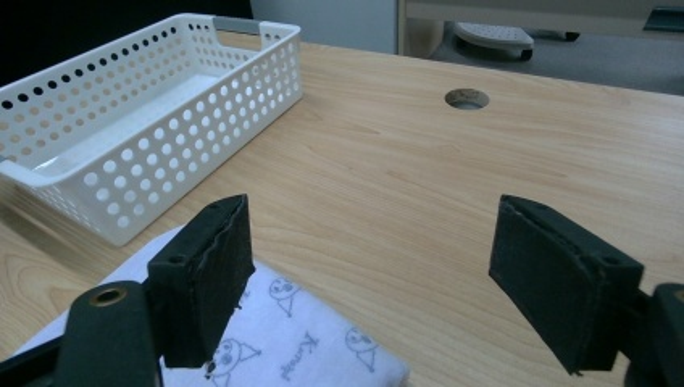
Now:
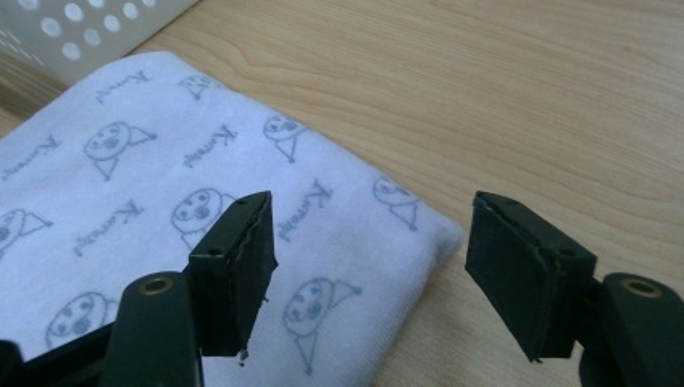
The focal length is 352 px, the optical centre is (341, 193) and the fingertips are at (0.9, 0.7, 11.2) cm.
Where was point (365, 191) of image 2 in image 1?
[340, 341]
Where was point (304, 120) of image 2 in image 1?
[296, 273]
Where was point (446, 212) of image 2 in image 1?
[400, 347]
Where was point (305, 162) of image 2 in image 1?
[299, 317]
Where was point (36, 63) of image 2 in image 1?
[93, 229]
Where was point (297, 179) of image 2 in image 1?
[294, 331]
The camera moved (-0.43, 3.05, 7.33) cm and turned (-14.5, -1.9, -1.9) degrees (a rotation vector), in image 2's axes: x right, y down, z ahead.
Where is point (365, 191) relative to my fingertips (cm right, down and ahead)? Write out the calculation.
Same point in image 1: (340, 341)
Lens distortion: small
Without the rotation = (340, 341) rotated by (14.5, 1.9, 1.9) degrees = (348, 244)
Parallax in y = 244 − 191 = 53 px
Pixels from centre = 244 − 193 = 51 px
Depth = (focal length × move down − pixels from centre × move ahead) ÷ parallax = (352 × 3.05 − 51 × 7.33) ÷ 53 = (1073.6 − 373.83) ÷ 53 = 699.77 ÷ 53 = 13.2 cm
Right of the camera = (x − centre x) × depth ÷ focal length = (365 − 341) × 13.2 ÷ 352 = 0.9 cm
Down from the camera = (y − centre y) × depth ÷ focal length = (191 − 193) × 13.2 ÷ 352 = -0.1 cm
From the fingertips = (right, down, depth) − fingertips = (0.9, -0.1, 13.2) − (0.9, 0.7, 11.2) = (0.0, -0.8, 2.0) cm
Between the fingers? no
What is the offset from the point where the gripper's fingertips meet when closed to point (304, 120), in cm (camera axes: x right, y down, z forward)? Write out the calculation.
Same point in image 1: (296, 273)
Lens distortion: small
Without the rotation = (296, 273) rotated by (14.5, 1.9, 1.9) degrees = (308, 181)
Parallax in y = 181 − 120 = 61 px
Pixels from centre = 181 − 193 = -12 px
Depth = (focal length × move down − pixels from centre × move ahead) ÷ parallax = (352 × 3.05 − (-12) × 7.33) ÷ 61 = (1073.6 − (-87.96)) ÷ 61 = 1161.56 ÷ 61 = 19.0 cm
Right of the camera = (x − centre x) × depth ÷ focal length = (304 − 341) × 19.0 ÷ 352 = -2.0 cm
Down from the camera = (y − centre y) × depth ÷ focal length = (120 − 193) × 19.0 ÷ 352 = -3.9 cm
From the fingertips = (right, down, depth) − fingertips = (-2.0, -3.9, 19.0) − (0.9, 0.7, 11.2) = (-2.9, -4.6, 7.8) cm
Between the fingers? no
